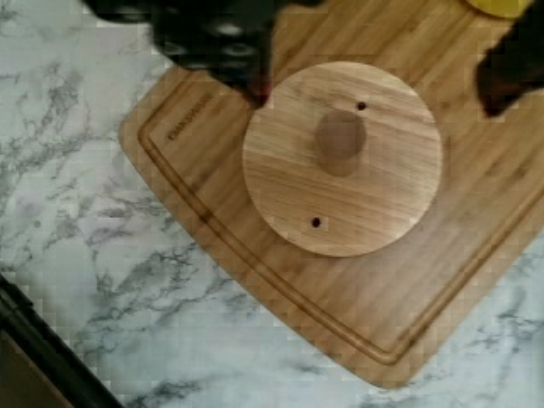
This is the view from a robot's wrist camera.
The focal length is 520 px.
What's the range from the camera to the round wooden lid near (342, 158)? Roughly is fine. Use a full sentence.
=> The round wooden lid near (342, 158) lies at roughly 31 centimetres from the camera.
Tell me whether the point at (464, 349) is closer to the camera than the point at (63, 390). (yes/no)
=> no
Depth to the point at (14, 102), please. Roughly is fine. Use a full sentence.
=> The depth of the point at (14, 102) is 46 centimetres.
